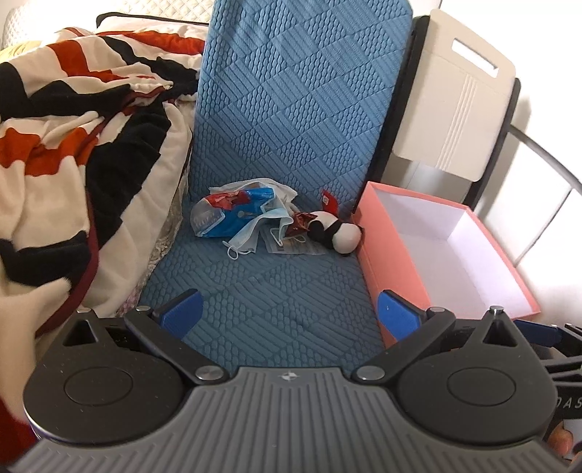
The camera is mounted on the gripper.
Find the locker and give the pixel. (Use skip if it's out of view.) skip
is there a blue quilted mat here Yes.
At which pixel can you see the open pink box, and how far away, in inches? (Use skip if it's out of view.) (x=367, y=240), 20.4in
